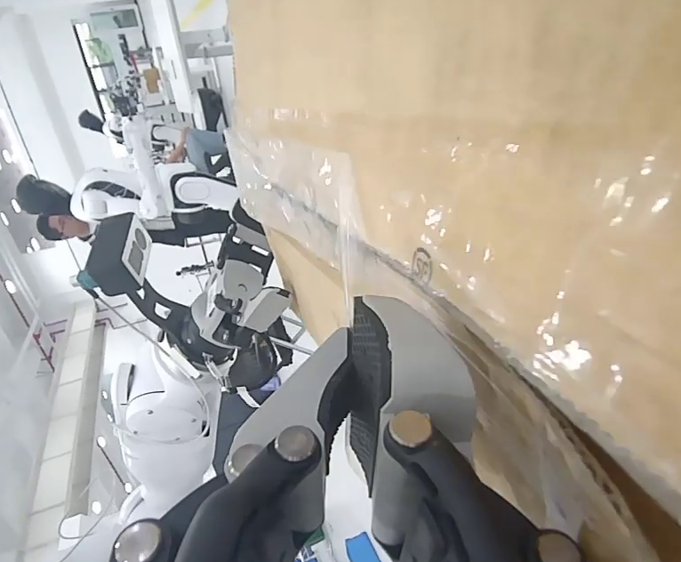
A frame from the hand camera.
camera-to-point at (x=612, y=531) distance:
3 inches
depth to the point at (x=59, y=397):
246 inches
camera-to-point at (x=449, y=114) distance:
4 inches
the point at (x=59, y=397) ↔ the point at (x=612, y=531) distance:
303 inches
measured depth of the point at (x=454, y=224):
4 inches
